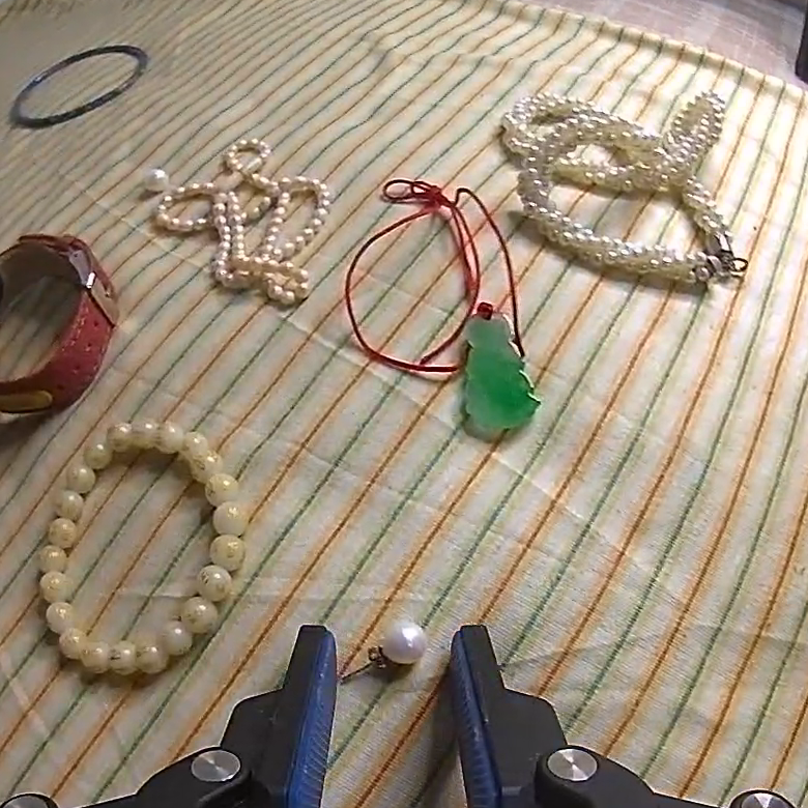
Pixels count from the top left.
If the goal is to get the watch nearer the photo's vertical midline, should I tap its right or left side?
left
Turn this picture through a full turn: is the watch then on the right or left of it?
left
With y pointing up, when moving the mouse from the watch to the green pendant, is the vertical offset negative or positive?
negative
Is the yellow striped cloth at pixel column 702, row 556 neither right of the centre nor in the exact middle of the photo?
no
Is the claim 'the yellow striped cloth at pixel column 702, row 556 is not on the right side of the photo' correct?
no
